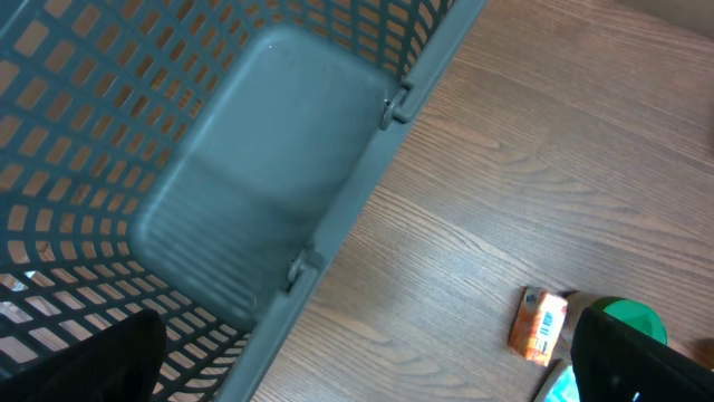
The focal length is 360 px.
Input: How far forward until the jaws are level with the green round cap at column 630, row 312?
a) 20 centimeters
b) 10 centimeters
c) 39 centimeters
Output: a)
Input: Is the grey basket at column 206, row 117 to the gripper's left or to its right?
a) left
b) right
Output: a)
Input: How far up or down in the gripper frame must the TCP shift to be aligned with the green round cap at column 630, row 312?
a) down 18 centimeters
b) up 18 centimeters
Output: a)
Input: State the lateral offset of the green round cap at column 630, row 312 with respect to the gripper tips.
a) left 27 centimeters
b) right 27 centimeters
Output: b)
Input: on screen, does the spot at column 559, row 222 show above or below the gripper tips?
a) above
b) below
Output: a)
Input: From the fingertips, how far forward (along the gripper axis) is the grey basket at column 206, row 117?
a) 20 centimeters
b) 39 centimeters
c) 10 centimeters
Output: b)
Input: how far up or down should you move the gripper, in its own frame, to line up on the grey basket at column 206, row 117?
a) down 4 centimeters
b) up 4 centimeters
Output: a)
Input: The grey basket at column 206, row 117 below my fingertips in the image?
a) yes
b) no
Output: b)
